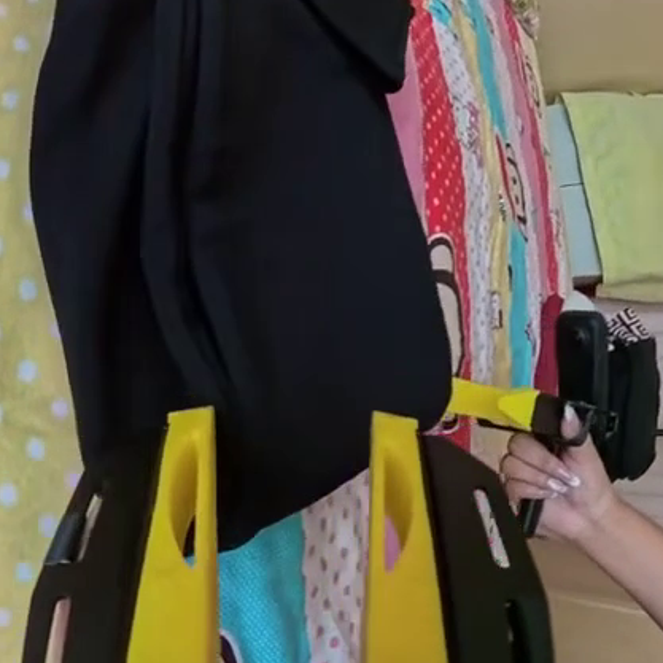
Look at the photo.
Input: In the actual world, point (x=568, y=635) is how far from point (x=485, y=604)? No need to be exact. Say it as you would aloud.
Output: One hundred seventy-four centimetres.
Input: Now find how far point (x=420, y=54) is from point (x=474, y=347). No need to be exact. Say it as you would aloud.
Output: Thirty-five centimetres.
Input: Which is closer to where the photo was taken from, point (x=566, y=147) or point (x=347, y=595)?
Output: Point (x=347, y=595).
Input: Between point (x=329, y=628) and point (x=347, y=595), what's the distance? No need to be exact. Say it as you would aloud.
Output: Three centimetres.
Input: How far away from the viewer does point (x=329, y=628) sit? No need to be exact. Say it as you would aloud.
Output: Twenty-seven centimetres.
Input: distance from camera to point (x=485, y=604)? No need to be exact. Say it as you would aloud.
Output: Seven centimetres.
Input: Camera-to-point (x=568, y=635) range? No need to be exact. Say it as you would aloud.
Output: One hundred twenty-two centimetres.
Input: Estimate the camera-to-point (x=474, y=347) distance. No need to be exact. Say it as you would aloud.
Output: Fifty-two centimetres.
